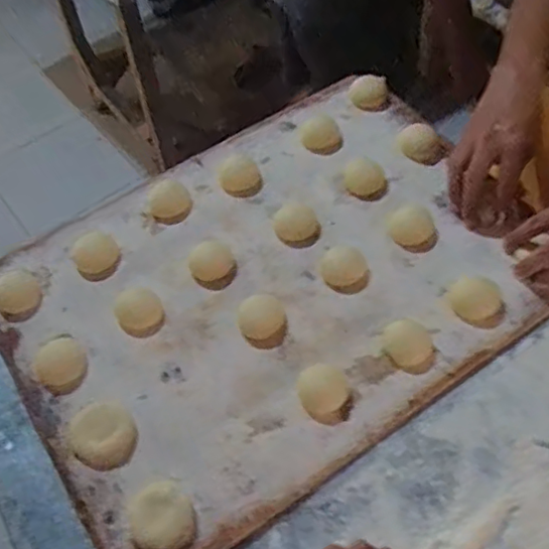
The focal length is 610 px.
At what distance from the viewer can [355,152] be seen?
0.753 meters

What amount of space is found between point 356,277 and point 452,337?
0.117 meters

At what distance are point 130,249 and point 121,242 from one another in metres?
0.013

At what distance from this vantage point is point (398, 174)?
0.731 m

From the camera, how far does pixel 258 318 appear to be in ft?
2.044

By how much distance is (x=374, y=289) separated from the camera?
2.107 feet

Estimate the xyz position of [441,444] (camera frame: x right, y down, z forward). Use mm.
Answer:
(153, 155, 553)

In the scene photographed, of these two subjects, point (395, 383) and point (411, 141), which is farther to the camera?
point (411, 141)

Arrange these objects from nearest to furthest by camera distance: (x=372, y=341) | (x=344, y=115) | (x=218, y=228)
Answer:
(x=372, y=341)
(x=218, y=228)
(x=344, y=115)

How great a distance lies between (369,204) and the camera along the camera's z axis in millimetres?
710

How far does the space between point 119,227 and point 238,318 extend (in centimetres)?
18.8

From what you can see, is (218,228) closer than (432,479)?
No

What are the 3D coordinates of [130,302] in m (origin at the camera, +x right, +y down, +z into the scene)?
(-0.152, 0.030, 0.653)

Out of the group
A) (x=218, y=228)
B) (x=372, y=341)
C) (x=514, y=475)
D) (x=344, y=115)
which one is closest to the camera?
(x=514, y=475)

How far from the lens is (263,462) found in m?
0.549

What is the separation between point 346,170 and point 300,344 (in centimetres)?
23.6

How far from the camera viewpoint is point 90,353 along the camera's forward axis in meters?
0.625

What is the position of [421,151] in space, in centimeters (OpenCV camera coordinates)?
(17.8, -14.8, 73.9)

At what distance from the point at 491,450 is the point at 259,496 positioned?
21.3 cm

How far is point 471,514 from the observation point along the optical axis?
1.696 ft

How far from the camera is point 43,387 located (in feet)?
2.011

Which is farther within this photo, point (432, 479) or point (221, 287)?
point (221, 287)

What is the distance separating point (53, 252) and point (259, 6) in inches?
47.31
